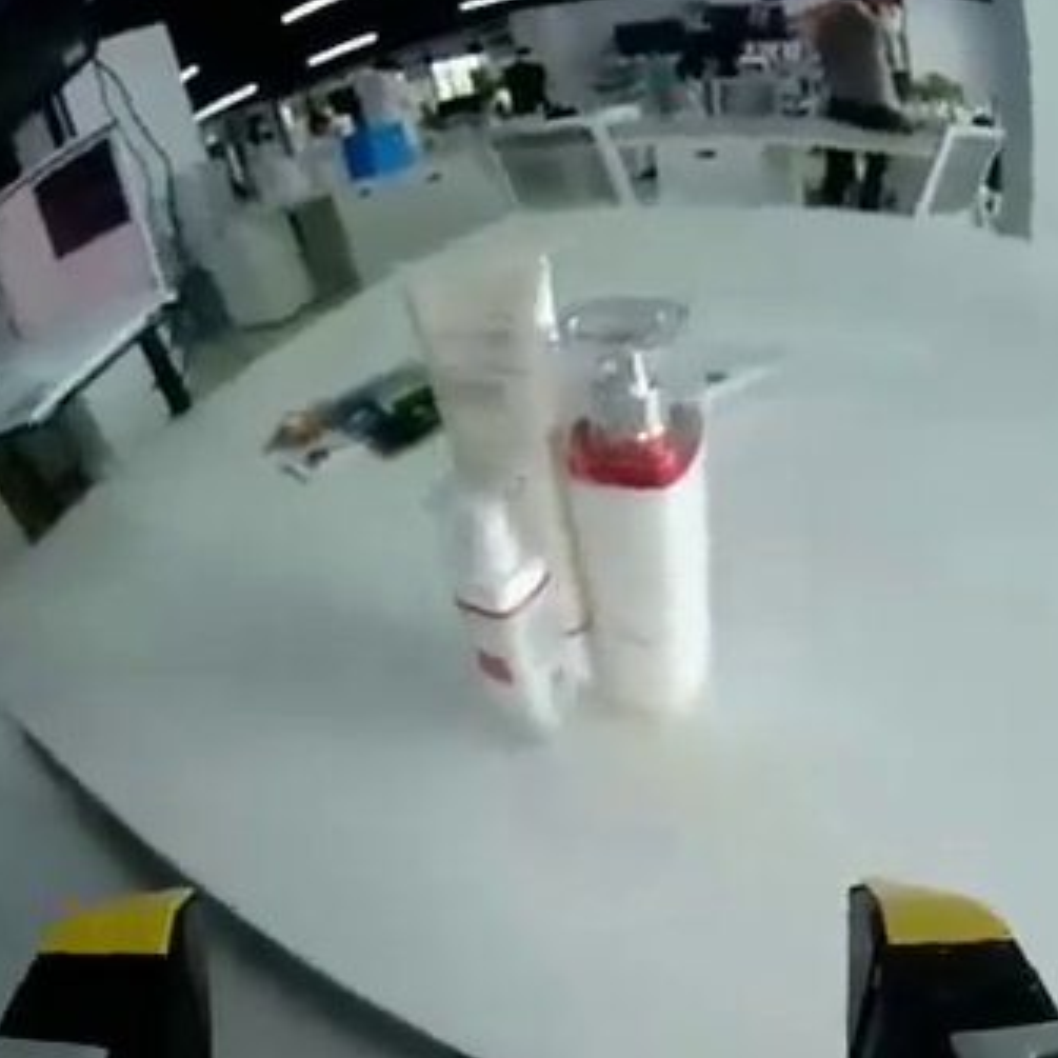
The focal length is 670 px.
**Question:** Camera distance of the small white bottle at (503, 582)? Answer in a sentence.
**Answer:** The distance between the camera and the small white bottle at (503, 582) comes out to 221 millimetres.

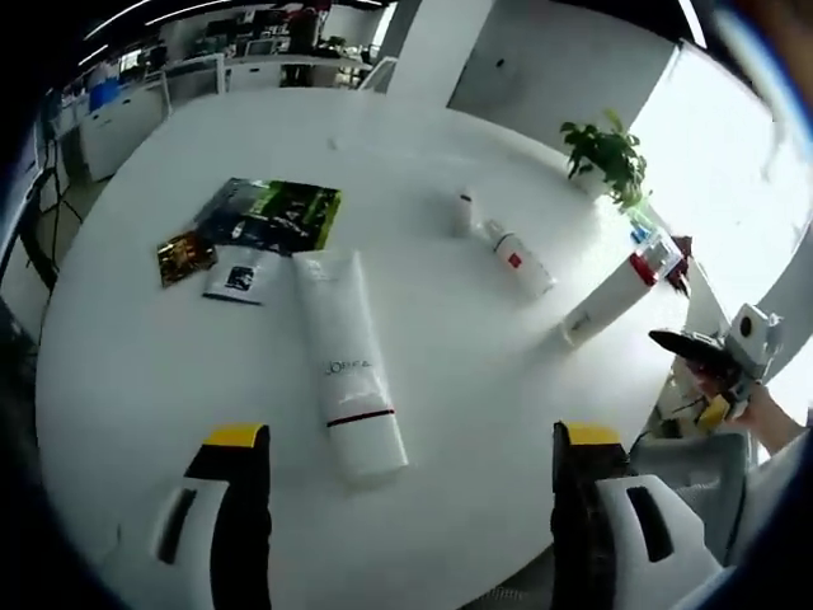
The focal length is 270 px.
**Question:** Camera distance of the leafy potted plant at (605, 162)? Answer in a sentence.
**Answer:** The distance between the camera and the leafy potted plant at (605, 162) comes out to 634 millimetres.

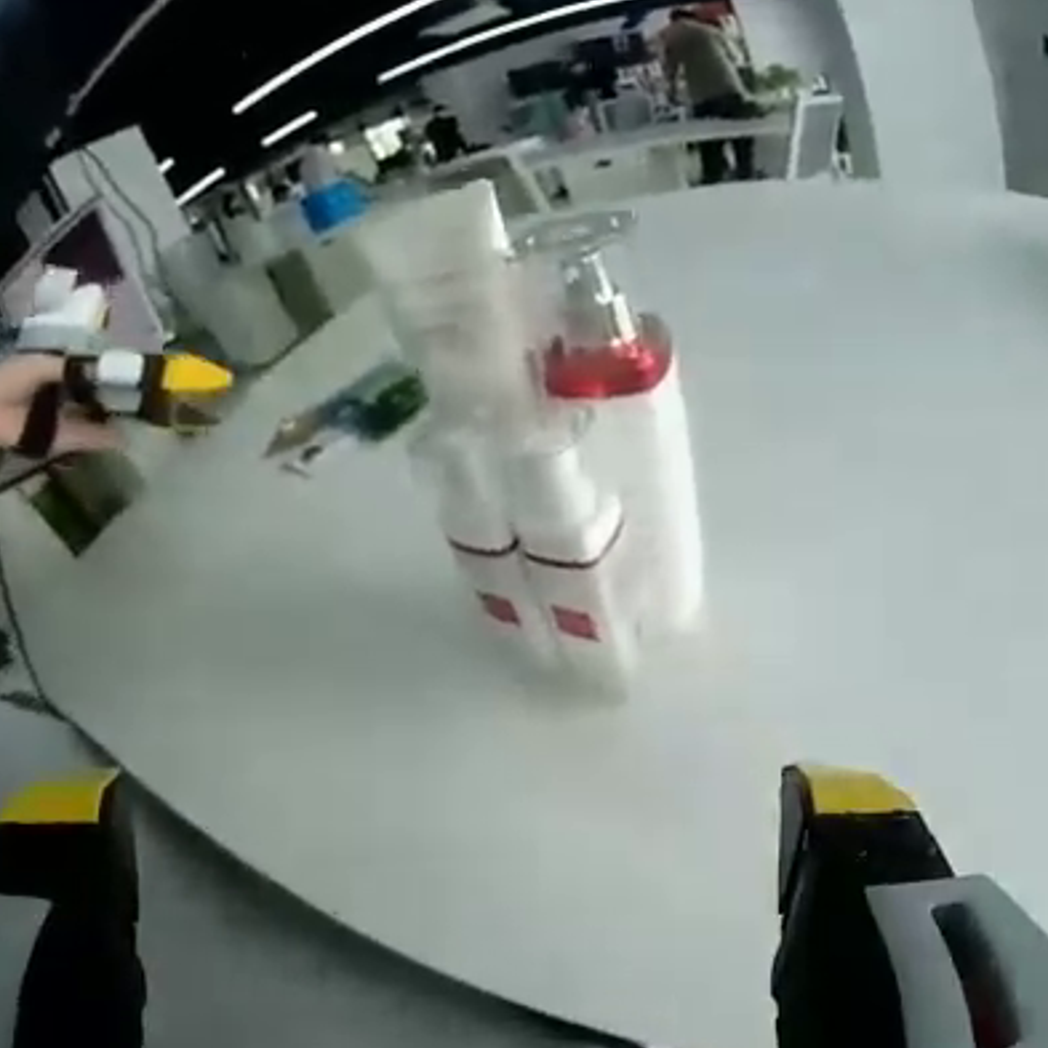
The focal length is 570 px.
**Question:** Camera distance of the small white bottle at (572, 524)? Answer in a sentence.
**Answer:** The distance between the camera and the small white bottle at (572, 524) comes out to 160 millimetres.

